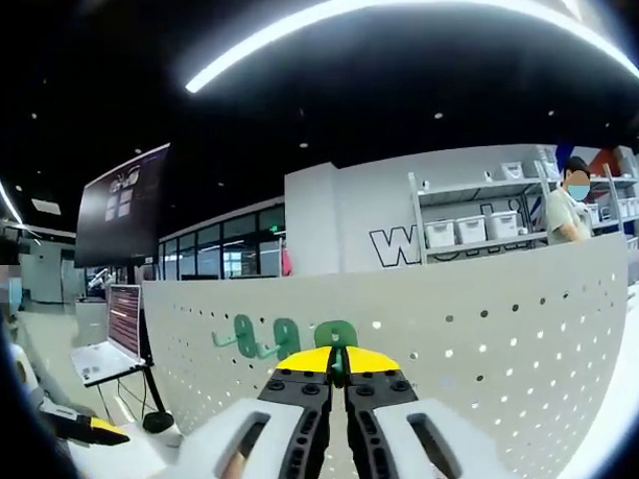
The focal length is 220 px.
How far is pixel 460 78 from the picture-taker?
1361 mm

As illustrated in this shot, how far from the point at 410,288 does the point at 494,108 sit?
2.817 metres

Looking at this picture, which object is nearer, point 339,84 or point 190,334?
point 190,334

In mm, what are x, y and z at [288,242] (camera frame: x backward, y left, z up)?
(-2903, 407, -41)

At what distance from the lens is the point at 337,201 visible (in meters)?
2.823

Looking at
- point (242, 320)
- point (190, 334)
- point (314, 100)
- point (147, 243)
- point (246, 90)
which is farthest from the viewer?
point (314, 100)

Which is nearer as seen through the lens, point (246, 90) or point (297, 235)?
point (246, 90)

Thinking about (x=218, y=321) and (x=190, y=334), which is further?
(x=190, y=334)

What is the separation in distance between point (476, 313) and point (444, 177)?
276.2 cm

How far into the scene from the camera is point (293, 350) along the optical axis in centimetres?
16.9

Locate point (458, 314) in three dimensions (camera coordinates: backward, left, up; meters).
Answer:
(-0.120, -0.093, -0.050)

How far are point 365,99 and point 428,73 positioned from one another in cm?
70.9

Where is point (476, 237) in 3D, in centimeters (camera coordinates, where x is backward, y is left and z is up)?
(-167.9, -145.5, 2.8)

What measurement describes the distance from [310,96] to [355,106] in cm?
48.7

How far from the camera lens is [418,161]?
2513 millimetres

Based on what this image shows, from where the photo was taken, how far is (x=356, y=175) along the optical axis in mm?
2865

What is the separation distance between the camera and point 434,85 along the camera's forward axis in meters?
1.538

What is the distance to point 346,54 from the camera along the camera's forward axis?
4.457 feet

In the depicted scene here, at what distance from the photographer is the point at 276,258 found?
3.714m

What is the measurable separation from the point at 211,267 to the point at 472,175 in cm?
498.3

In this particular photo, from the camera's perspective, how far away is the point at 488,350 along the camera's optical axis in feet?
0.347

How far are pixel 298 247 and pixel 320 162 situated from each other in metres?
1.222

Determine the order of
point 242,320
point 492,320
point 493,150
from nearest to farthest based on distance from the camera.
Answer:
point 492,320 < point 242,320 < point 493,150
